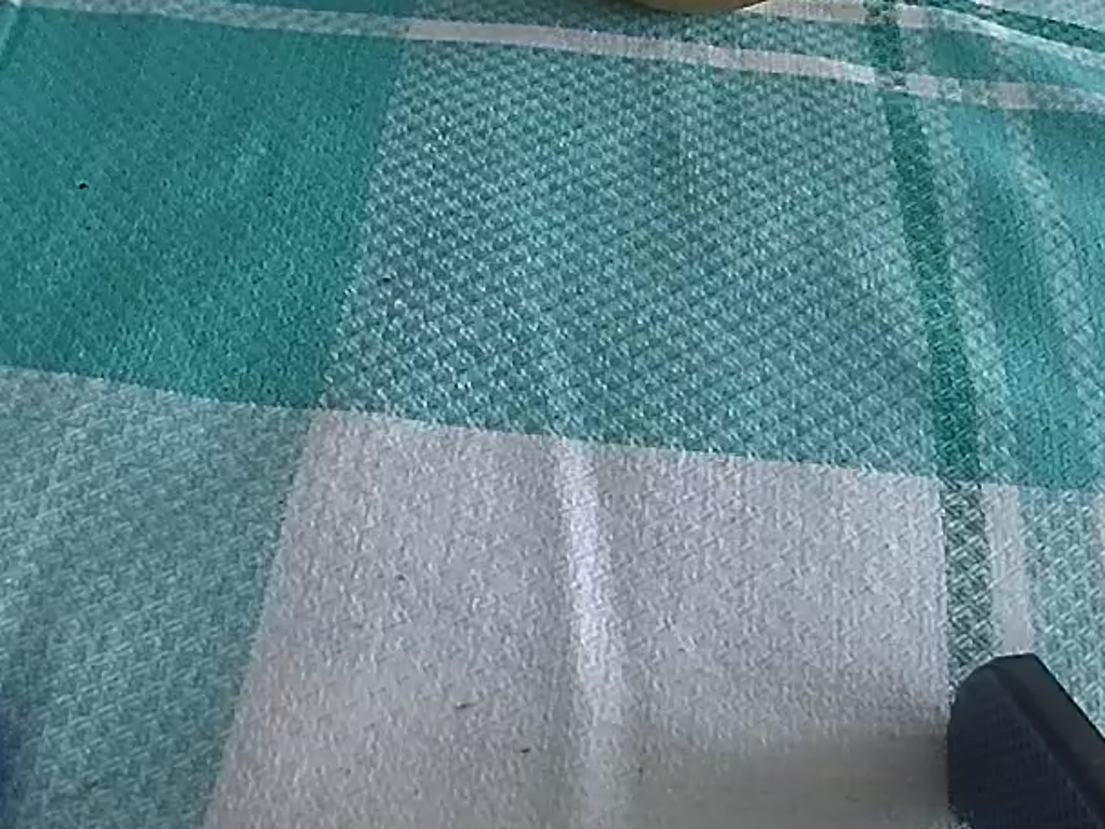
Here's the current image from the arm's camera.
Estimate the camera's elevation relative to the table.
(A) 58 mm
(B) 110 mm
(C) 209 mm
B
